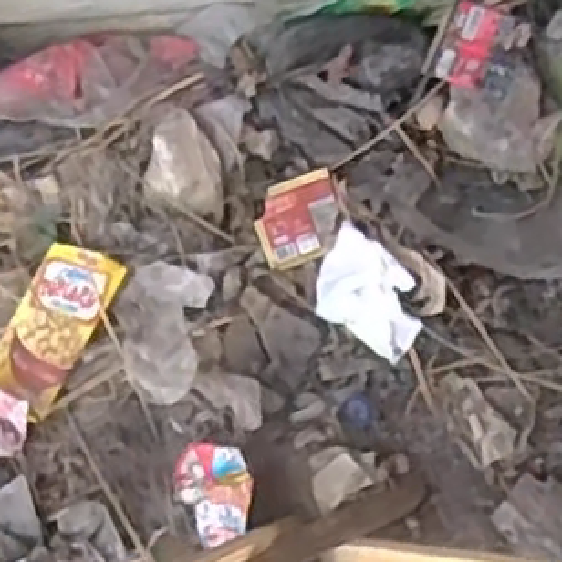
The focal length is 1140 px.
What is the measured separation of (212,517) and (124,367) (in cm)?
16.4

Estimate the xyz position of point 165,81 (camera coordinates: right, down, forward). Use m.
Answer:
(-0.118, -0.204, 1.150)

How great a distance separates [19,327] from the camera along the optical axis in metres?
1.111

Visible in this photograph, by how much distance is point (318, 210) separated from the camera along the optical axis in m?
1.123

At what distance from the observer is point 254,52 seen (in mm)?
1148

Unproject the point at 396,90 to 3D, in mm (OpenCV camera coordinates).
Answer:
(116, -191, 1129)

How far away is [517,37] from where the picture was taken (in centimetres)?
111.9

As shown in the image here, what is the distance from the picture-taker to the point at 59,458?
1.101 metres

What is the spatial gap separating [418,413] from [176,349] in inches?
9.50

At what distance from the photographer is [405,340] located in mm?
1087

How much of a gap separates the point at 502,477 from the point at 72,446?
410 mm

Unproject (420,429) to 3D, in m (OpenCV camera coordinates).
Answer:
(0.134, 0.142, 1.096)

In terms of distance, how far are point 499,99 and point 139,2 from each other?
36.5 cm

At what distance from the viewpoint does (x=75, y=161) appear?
3.721 ft

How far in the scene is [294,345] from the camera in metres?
1.115

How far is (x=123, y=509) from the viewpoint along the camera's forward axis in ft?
3.572

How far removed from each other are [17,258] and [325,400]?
0.338 metres

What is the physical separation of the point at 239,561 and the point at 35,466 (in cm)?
21.5
